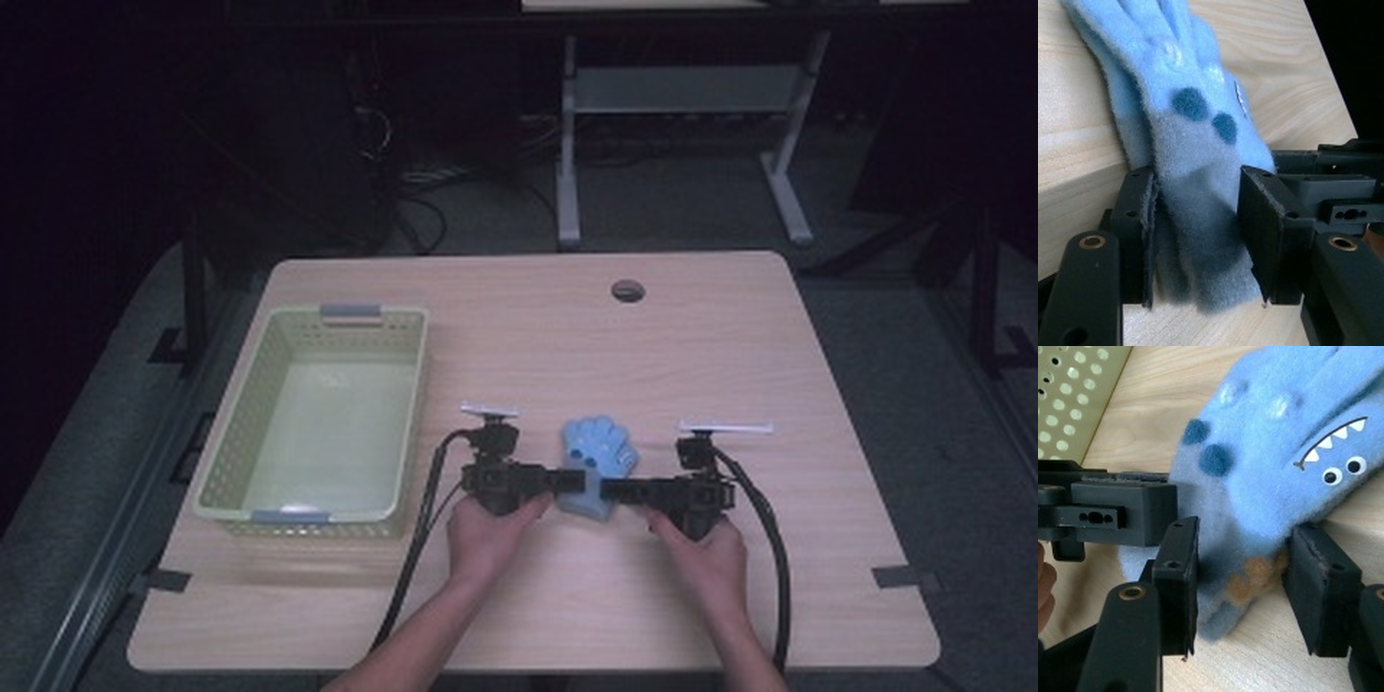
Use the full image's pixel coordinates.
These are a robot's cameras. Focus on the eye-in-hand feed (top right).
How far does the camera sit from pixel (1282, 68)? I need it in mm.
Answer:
Looks like 263 millimetres.
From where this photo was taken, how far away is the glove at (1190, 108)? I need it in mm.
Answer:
It's roughly 95 millimetres from the lens.
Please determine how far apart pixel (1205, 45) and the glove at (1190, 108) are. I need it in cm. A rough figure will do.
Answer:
That's roughly 6 centimetres.
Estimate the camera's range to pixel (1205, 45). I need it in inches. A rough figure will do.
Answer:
Approximately 5 inches.
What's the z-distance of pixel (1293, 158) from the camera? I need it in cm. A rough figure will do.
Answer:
Around 16 centimetres.
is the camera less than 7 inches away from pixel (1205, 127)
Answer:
Yes.
